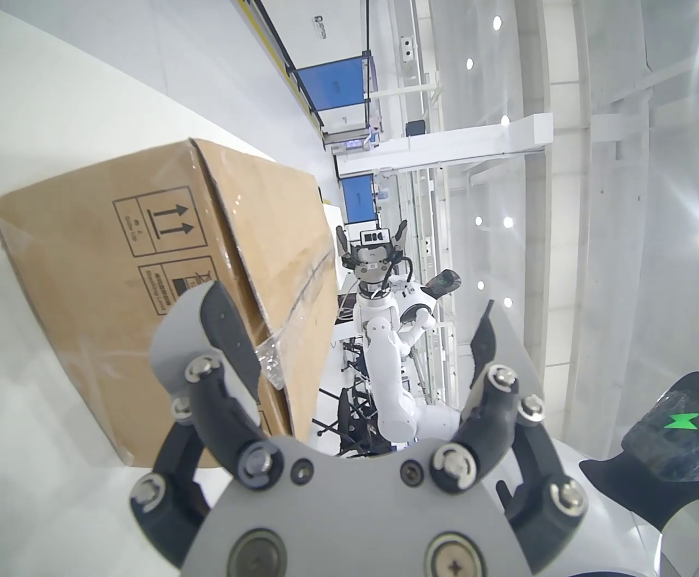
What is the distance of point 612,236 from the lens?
3716mm

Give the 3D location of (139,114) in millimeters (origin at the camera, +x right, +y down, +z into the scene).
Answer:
(-247, -198, 277)

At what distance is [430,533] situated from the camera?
1.86 inches

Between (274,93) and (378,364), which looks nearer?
(378,364)

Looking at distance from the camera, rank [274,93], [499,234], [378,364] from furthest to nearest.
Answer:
[499,234]
[274,93]
[378,364]

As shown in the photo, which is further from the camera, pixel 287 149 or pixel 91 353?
pixel 287 149

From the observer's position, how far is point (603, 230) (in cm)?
385.6

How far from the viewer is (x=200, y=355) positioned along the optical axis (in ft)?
0.251

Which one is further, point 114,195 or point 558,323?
point 558,323

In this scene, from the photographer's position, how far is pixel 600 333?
13.362ft

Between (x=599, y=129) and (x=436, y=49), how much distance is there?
3.346m

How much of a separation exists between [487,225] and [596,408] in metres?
4.042

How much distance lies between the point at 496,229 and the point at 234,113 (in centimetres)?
544.1

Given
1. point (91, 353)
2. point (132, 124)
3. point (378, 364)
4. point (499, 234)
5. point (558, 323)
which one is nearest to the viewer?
point (91, 353)

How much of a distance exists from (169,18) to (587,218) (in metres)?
5.542

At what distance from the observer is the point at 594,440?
4.275 meters

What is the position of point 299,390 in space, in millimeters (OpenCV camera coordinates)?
(-49, 88, 223)

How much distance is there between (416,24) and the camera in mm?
4646

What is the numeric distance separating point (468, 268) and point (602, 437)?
416.0 centimetres

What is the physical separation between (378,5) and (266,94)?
13.282 ft

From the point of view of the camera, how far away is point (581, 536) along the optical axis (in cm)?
35.7

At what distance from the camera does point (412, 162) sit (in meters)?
5.470

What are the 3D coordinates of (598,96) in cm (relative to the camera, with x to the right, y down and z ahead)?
(355.7, -283.3, 345.1)
